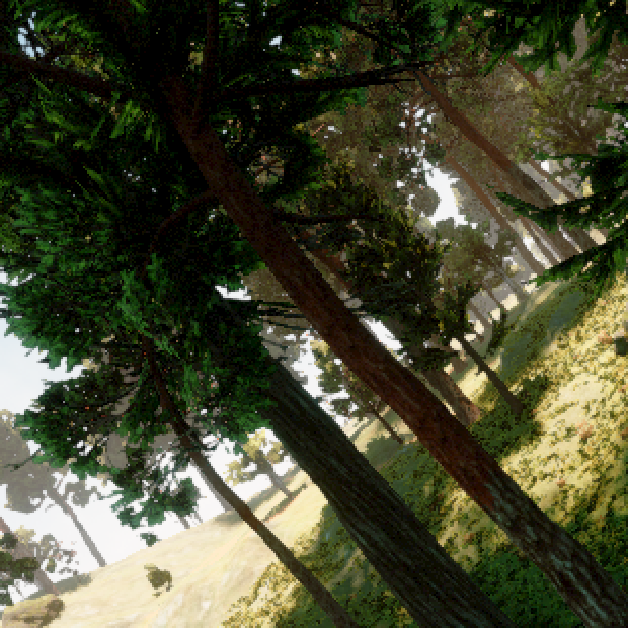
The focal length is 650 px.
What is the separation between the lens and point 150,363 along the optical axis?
1099 centimetres

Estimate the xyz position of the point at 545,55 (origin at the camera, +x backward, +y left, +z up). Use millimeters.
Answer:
(-7995, -2835, 3064)

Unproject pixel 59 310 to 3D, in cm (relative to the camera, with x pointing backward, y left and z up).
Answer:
(-1110, 375, -8)

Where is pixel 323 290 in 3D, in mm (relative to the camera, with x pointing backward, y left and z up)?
(-9250, -191, 270)

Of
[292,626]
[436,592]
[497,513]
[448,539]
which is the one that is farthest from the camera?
[292,626]

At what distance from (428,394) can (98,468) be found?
5747 millimetres

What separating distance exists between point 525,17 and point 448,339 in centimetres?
2206

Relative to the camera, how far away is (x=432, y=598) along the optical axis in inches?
589

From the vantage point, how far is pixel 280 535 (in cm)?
4120

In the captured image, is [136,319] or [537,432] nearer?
[136,319]

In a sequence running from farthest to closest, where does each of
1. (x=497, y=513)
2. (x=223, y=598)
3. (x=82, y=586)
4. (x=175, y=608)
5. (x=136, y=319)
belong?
(x=82, y=586) → (x=175, y=608) → (x=223, y=598) → (x=136, y=319) → (x=497, y=513)

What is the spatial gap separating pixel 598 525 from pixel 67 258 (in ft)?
50.8

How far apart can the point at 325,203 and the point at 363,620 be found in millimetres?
18457

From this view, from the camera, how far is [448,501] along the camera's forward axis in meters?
26.9

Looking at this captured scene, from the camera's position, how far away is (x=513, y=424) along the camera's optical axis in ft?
89.5

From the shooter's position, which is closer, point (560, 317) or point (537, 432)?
point (537, 432)

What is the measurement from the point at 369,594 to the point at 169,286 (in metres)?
22.0

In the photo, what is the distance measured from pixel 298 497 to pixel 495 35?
48.7m

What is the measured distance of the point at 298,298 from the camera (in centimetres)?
933

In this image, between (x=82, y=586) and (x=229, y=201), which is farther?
(x=82, y=586)

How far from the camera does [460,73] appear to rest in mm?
41499

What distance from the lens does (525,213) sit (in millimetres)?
7967

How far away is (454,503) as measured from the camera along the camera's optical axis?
84.9ft
